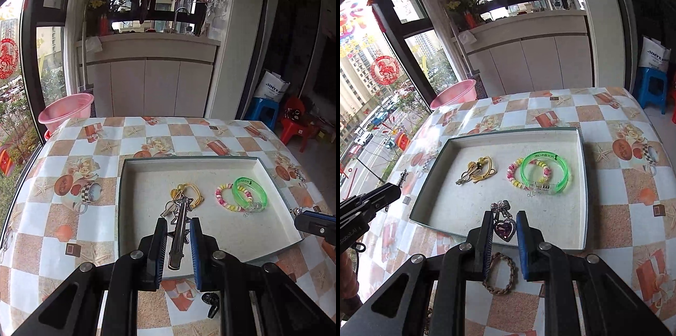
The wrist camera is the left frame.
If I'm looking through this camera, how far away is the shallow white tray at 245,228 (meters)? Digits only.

0.245

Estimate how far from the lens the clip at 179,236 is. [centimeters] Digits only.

12.0

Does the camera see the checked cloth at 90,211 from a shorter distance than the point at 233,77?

yes

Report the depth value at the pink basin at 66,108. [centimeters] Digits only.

98.4

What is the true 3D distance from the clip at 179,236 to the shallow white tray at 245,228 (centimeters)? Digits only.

18.0

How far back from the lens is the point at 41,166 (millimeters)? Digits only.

304

